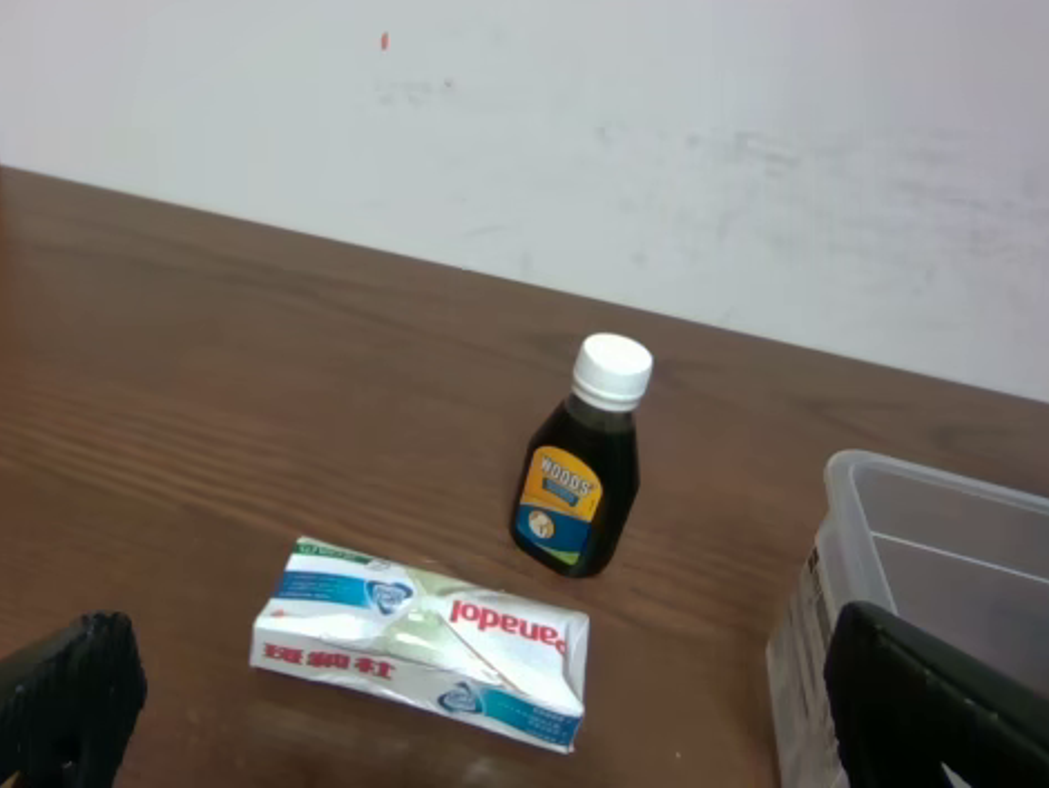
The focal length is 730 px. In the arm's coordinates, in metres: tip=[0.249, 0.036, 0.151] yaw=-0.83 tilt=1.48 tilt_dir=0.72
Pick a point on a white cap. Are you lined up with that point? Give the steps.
White cap: pixel (608, 376)
Spot straight below the gripper: below the picture
Error right in the picture ≈ 0.069 m
Error up in the picture ≈ 0.186 m
Picture right, in the arm's axes = (cos(yaw), sin(yaw)) = (cos(-0.83), sin(-0.83)) = (0.675, -0.738)
Picture up, in the arm's axes = (-sin(yaw), cos(yaw)) = (0.738, 0.675)
Move = error right · picture right + error up · picture up = 0.069 · (0.675, -0.738) + 0.186 · (0.738, 0.675) = (0.184, 0.075) m
Target = tip + move = (0.249, 0.036) + (0.184, 0.075) = (0.433, 0.111) m
Length of the move = √(0.184² + 0.075²) = 0.199 m
Lined up (within 0.02 m)? 0.199 ≥ 0.02, so no
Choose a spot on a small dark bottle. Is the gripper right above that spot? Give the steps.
Small dark bottle: pixel (579, 485)
Spot straight below the gripper: below the picture
Error right in the picture ≈ 0.070 m
Error up in the picture ≈ 0.182 m
Picture right, in the arm's axes = (cos(yaw), sin(yaw)) = (cos(-0.83), sin(-0.83)) = (0.675, -0.738)
Picture up, in the arm's axes = (-sin(yaw), cos(yaw)) = (0.738, 0.675)
Move = error right · picture right + error up · picture up = 0.070 · (0.675, -0.738) + 0.182 · (0.738, 0.675) = (0.182, 0.071) m
Target = tip + move = (0.249, 0.036) + (0.182, 0.071) = (0.431, 0.107) m
Length of the move = √(0.182² + 0.071²) = 0.195 m
Lined up (within 0.02 m)? 0.195 ≥ 0.02, so no
